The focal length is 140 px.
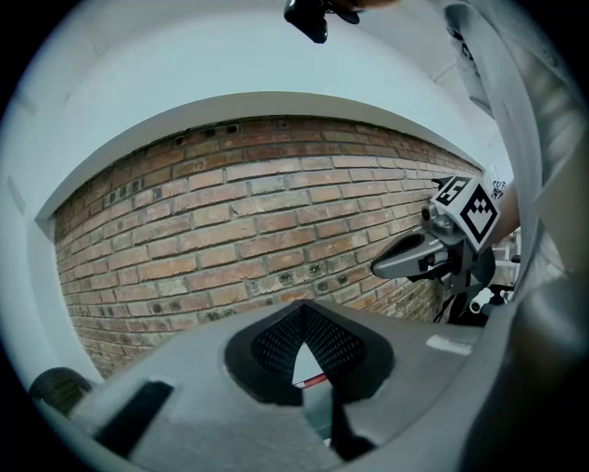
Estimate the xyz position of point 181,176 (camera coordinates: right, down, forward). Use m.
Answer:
(-0.356, -0.184, 0.347)

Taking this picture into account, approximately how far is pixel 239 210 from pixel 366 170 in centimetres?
49.9

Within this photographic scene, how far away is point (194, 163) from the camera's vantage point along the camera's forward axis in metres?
0.357

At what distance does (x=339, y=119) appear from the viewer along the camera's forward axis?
1.473ft

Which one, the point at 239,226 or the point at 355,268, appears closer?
the point at 239,226

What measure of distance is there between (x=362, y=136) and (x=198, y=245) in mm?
751

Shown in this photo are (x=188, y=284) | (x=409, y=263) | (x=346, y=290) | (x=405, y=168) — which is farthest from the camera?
(x=405, y=168)

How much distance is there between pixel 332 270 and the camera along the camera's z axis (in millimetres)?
444

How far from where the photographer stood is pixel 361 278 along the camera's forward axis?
0.467 meters

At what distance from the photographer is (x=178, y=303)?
0.333 m

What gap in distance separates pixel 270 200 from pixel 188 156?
0.318m

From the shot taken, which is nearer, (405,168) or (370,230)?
(370,230)

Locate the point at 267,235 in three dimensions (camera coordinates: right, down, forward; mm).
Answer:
(-80, -3, 406)

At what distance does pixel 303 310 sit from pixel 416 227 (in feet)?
2.464

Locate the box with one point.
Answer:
[313,380]

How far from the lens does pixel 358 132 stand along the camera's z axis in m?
0.493

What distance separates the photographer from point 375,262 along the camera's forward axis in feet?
0.630

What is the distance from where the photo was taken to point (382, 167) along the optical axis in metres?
0.515
